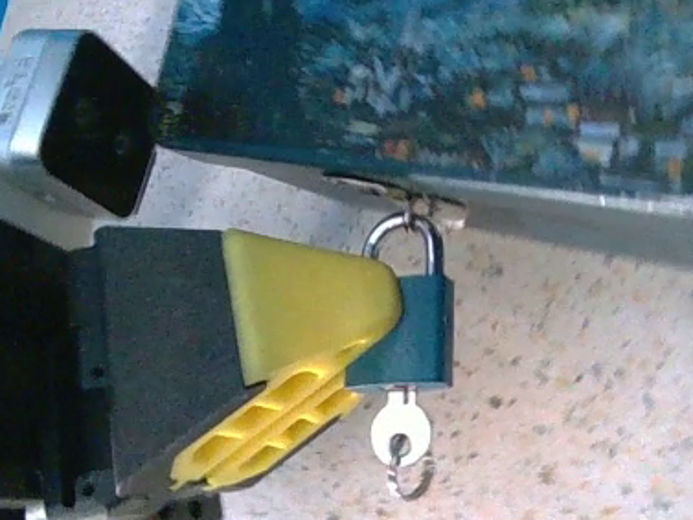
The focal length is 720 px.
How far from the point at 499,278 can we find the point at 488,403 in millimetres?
35

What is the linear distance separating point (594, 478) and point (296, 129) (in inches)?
4.25

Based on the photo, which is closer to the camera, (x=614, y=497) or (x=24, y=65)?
(x=614, y=497)

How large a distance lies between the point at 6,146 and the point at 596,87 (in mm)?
150

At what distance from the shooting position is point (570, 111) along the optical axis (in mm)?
109

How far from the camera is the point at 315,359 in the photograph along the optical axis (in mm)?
152

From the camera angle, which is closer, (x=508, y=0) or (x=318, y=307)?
(x=508, y=0)

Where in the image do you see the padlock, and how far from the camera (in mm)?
[421, 333], 160 mm

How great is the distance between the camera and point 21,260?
0.166 m

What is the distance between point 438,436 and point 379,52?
4.41 inches

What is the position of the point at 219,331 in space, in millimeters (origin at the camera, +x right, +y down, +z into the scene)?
(-26, 15, 148)

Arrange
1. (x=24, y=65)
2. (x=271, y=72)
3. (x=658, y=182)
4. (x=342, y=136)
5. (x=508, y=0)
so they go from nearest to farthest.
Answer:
(x=658, y=182), (x=508, y=0), (x=342, y=136), (x=271, y=72), (x=24, y=65)

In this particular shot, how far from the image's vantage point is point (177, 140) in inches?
7.73

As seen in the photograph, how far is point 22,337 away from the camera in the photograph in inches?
6.44

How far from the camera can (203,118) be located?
188mm

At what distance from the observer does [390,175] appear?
13.6 cm

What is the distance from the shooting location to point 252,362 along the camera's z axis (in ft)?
0.474

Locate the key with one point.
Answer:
[399,438]

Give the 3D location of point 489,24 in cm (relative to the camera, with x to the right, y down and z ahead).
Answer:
(2.5, -4.0, 12.4)
